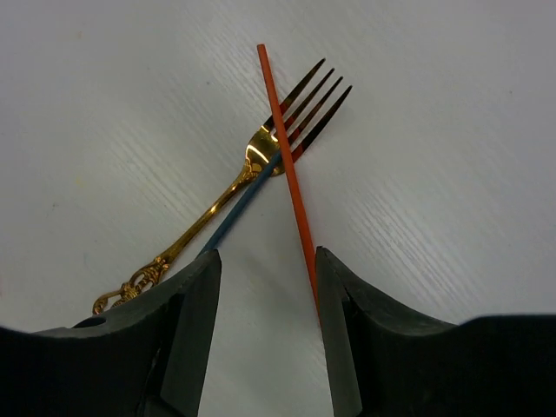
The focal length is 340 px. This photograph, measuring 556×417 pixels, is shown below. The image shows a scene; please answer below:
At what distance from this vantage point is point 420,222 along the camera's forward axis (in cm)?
18.5

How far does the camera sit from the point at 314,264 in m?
0.189

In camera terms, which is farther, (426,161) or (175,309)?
(426,161)

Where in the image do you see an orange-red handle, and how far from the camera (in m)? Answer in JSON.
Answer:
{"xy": [288, 169], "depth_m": 0.183}

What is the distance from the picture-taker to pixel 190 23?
18.1 cm

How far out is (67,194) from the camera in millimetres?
196

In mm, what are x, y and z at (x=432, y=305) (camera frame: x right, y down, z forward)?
(85, 52, 189)

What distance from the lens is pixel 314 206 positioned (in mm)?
188

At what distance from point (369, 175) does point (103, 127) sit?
0.490 feet

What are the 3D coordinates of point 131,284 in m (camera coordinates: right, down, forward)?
(-0.086, 0.043, 0.199)

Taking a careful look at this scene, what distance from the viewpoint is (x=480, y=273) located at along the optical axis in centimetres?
18.6

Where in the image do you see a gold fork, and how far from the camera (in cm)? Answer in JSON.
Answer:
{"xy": [252, 161], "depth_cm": 18.6}

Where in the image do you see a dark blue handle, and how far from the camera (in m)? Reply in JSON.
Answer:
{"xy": [233, 215], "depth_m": 0.188}

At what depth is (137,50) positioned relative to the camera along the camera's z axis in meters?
0.185

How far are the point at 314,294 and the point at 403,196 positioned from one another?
72mm

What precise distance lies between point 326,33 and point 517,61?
98mm

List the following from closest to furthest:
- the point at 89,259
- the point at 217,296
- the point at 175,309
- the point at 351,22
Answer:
the point at 175,309, the point at 217,296, the point at 351,22, the point at 89,259

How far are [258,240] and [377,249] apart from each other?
66 mm

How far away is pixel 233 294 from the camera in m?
0.196

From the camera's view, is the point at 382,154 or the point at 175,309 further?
the point at 382,154
